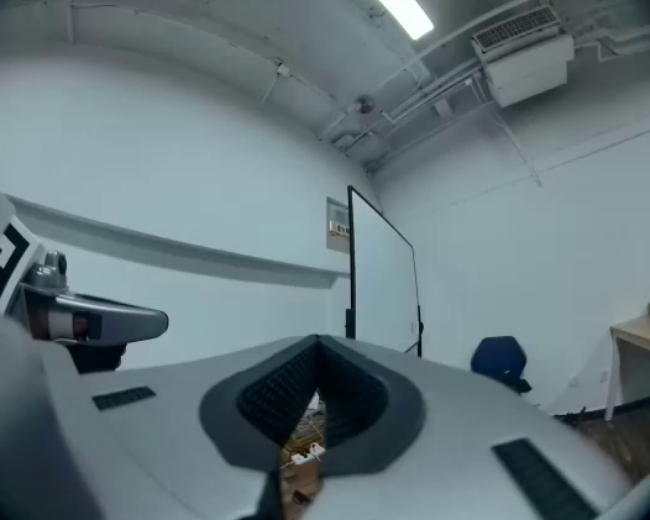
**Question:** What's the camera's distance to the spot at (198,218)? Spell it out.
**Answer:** ninety-eight centimetres

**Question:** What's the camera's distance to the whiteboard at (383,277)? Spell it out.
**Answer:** one hundred two centimetres

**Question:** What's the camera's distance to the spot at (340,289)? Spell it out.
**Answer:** one hundred eighty-two centimetres

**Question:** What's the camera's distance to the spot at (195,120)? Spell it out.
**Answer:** ninety-nine centimetres

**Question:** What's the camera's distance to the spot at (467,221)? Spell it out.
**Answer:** one hundred sixty-one centimetres

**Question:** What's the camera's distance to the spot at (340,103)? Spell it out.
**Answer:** one hundred fifty-seven centimetres

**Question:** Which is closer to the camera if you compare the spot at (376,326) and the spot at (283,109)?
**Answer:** the spot at (376,326)

